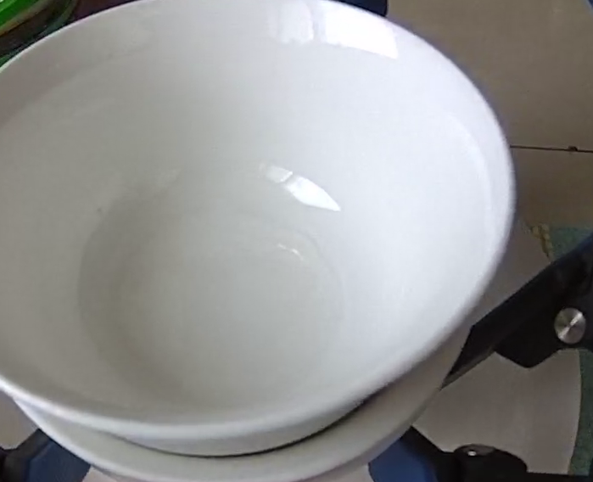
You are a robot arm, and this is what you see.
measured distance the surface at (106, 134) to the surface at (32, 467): 3 in.
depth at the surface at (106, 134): 6 in.
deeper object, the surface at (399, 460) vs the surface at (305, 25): The surface at (305, 25).
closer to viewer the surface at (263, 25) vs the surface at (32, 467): The surface at (32, 467).
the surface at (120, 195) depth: 6 in.
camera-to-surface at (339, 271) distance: 6 in.
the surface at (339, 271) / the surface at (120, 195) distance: 2 in.
